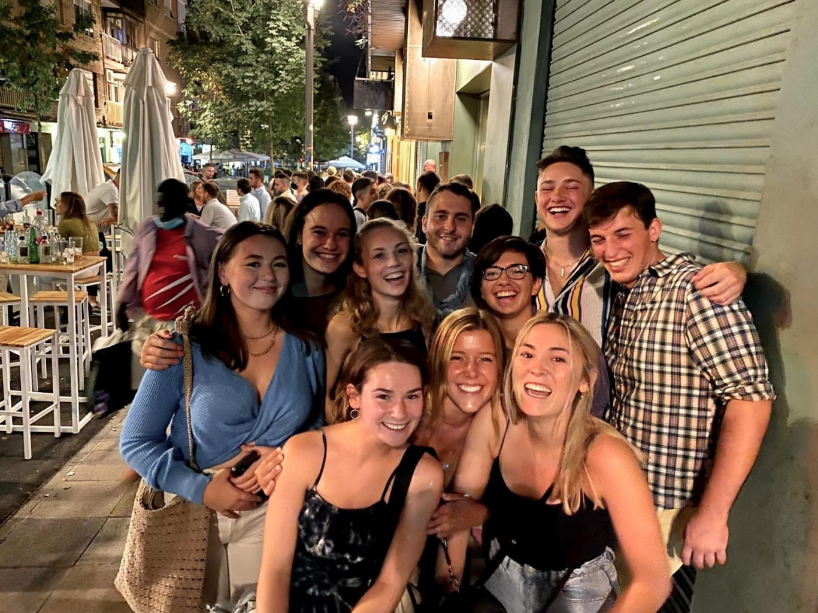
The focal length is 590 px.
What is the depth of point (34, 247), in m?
5.434
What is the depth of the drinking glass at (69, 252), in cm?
547.7
